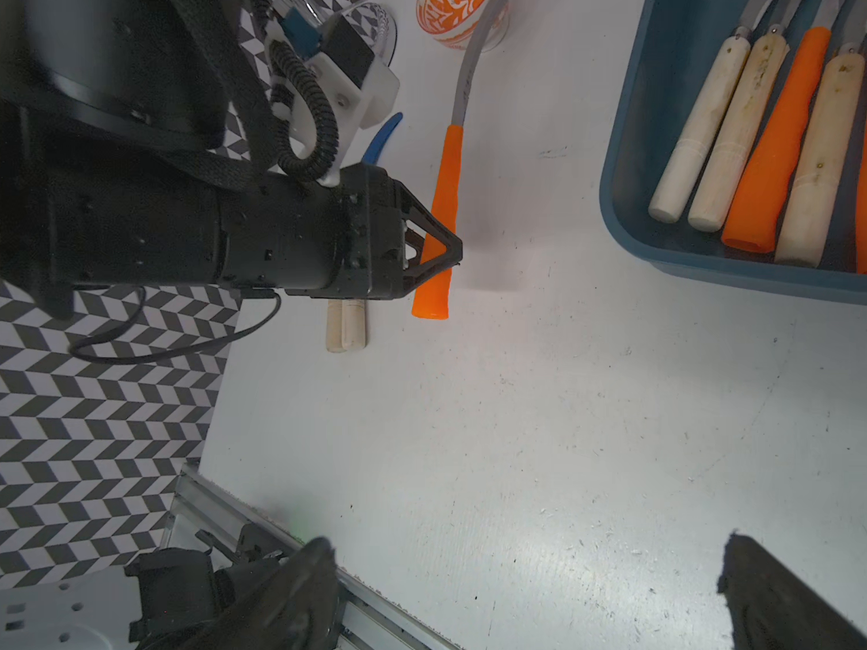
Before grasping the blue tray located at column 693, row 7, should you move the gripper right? yes
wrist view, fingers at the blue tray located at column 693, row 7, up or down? To point right at the blue tray located at column 693, row 7, the image-frame shift for the gripper is up.
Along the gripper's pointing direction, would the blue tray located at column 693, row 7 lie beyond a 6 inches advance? yes
